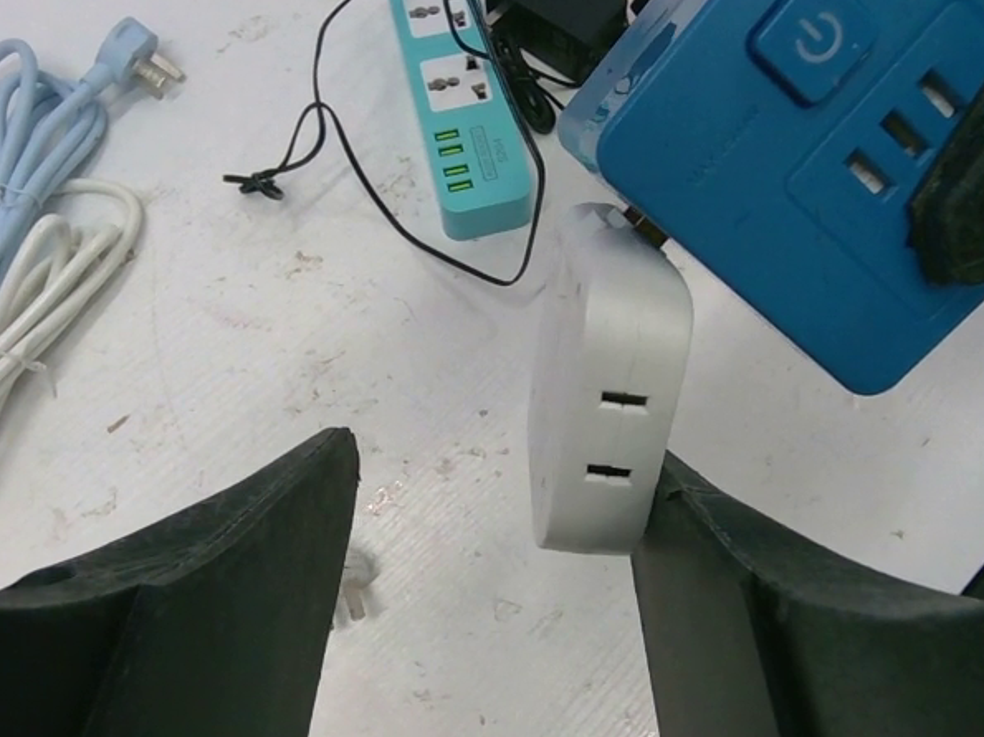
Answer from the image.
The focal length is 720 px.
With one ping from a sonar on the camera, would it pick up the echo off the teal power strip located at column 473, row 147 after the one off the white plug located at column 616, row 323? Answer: yes
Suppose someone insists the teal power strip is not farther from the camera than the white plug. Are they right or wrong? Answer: wrong
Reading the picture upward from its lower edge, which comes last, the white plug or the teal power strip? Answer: the teal power strip
